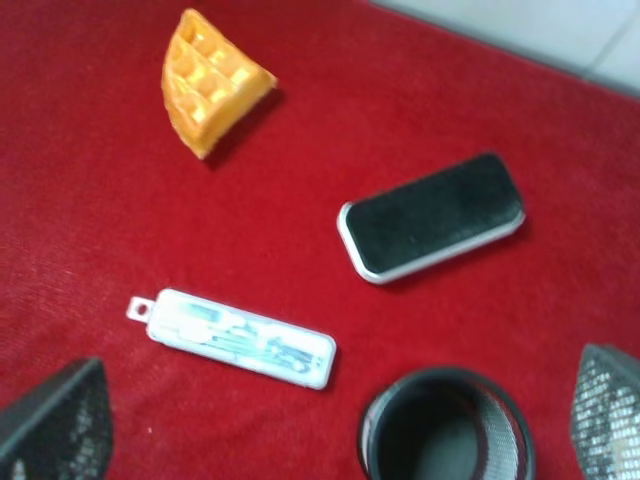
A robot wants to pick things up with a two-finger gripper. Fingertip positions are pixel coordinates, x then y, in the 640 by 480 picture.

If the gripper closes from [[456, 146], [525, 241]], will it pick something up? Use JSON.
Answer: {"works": false, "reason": "off_balance"}

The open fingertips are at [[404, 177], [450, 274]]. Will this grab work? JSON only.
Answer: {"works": true}

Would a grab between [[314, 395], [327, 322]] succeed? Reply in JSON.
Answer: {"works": false, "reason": "off_balance"}

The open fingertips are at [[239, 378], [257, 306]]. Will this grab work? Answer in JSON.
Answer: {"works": true}

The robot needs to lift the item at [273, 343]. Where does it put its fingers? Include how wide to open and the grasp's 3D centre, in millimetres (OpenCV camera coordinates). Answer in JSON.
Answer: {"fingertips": [[229, 381], [255, 299]], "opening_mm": 59, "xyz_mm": [-52, 67, 421]}

